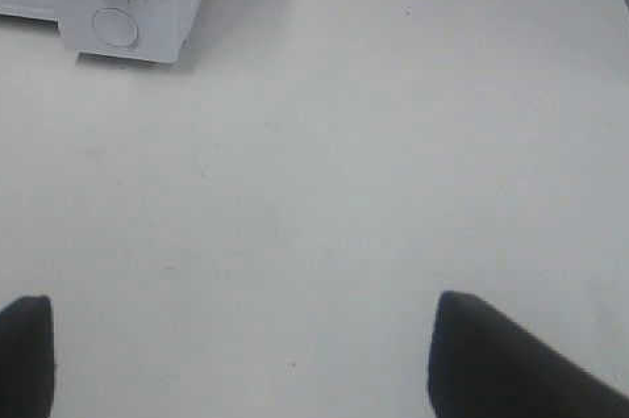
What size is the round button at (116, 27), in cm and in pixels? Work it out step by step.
True size ≈ 3.4 cm
Edge pixels: (94, 27), (137, 27)
Size in the image = 137 − 94 = 43 px
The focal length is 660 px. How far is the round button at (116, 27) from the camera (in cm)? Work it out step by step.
Depth = focal length × true size / size in the image = 660 × 3.4 / 43 = 52.2 cm
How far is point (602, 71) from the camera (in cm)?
56.2
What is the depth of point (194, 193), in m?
0.455
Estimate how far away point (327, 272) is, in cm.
41.7
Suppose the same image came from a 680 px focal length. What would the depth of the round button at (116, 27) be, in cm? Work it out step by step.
Depth = focal length × true size / size in the image = 680 × 3.4 / 43 = 53.8 cm
